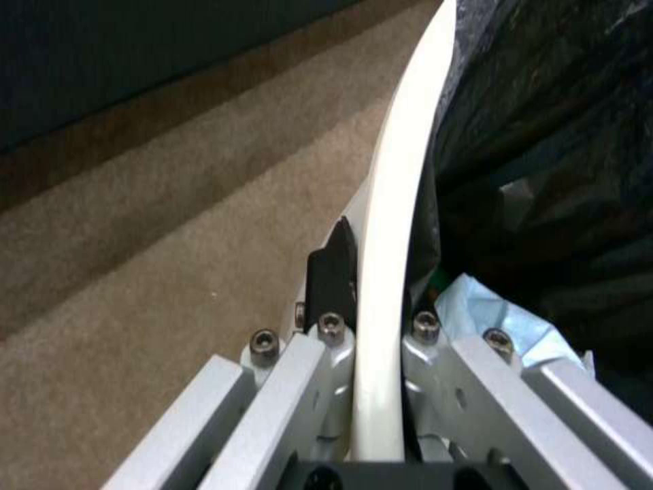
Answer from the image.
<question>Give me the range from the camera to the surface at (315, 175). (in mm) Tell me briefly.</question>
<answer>530 mm or so.</answer>
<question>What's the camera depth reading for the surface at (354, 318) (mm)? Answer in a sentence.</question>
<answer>Its depth is about 99 mm.</answer>
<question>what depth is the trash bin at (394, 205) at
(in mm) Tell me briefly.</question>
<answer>Roughly 100 mm.</answer>
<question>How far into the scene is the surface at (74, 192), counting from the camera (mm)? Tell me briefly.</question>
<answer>444 mm.</answer>
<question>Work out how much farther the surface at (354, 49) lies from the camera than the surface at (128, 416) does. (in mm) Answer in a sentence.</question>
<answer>The surface at (354, 49) is 311 mm farther back.</answer>
